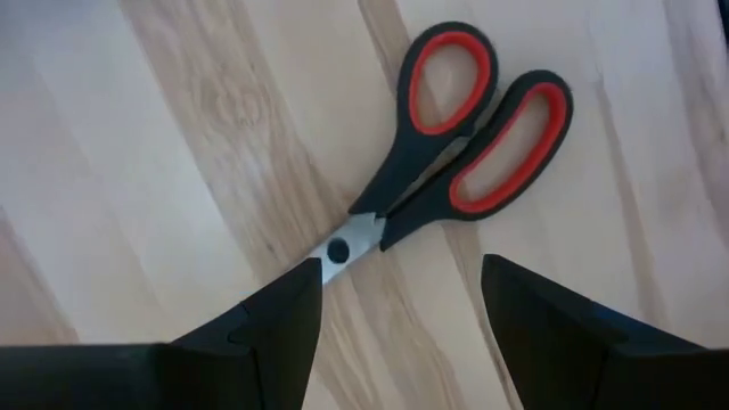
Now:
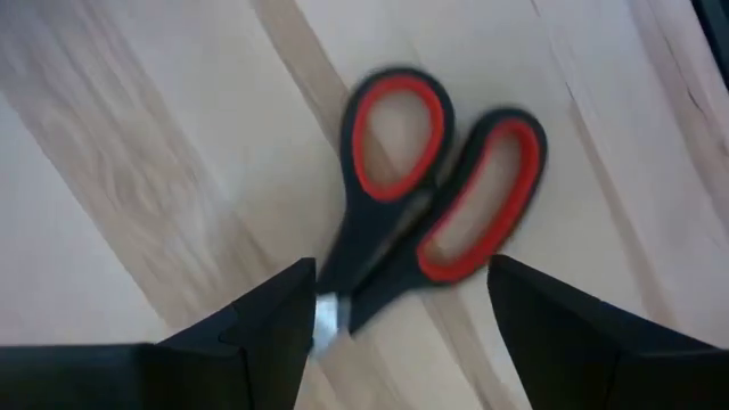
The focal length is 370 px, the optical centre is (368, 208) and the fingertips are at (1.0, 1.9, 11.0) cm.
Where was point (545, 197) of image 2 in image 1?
[563, 155]
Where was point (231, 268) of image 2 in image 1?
[287, 180]
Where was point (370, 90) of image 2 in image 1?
[429, 42]
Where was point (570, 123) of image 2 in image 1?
[595, 94]
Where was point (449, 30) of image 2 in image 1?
out of view
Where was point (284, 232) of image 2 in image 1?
[336, 155]
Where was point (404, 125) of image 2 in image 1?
[454, 76]
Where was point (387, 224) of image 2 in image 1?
[426, 161]
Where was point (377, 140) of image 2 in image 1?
[428, 86]
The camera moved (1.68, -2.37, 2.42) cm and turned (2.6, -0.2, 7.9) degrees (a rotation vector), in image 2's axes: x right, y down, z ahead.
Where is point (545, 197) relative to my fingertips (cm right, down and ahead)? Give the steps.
Same point in image 1: (563, 155)
Lens distortion: small
With the camera's turn undone = (563, 155) rotated by (-2.6, 0.2, -7.9) degrees = (555, 146)
Shift in y = 146 - 197 = -51 px
Pixels from centre = 146 - 208 = -62 px
Depth = (focal length · move down - pixels from centre · move ahead) / shift = (370 · (-2.37) - (-62) · 2.42) / (-51) = (-876.9 - (-150.04)) / (-51) = -726.86 / (-51) = 14.3 cm
Right of the camera = (x - centre x) · depth / focal length = (545 - 368) · 14.3 / 370 = 6.8 cm
Down from the camera = (y - centre y) · depth / focal length = (197 - 208) · 14.3 / 370 = -0.4 cm
Offset = (right, down, depth) - fingertips = (6.8, -0.4, 14.3) - (1.0, 1.9, 11.0) = (5.8, -2.3, 3.3) cm
Between the fingers? no
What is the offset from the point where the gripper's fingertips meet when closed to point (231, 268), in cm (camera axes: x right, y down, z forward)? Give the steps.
Same point in image 1: (287, 180)
Lens distortion: small
With the camera's turn undone = (287, 180) rotated by (-2.6, 0.2, -7.9) degrees = (287, 208)
Shift in y = 208 - 268 = -60 px
Pixels from centre = 208 - 208 = 0 px
Depth = (focal length · move down - pixels from centre · move ahead) / shift = (370 · (-2.37) - 0 · 2.42) / (-60) = (-876.9 - 0) / (-60) = -876.9 / (-60) = 14.6 cm
Right of the camera = (x - centre x) · depth / focal length = (231 - 368) · 14.6 / 370 = -5.4 cm
Down from the camera = (y - centre y) · depth / focal length = (268 - 208) · 14.6 / 370 = 2.4 cm
Offset = (right, down, depth) - fingertips = (-5.4, 2.4, 14.6) - (1.0, 1.9, 11.0) = (-6.4, 0.5, 3.6) cm
Between the fingers? no
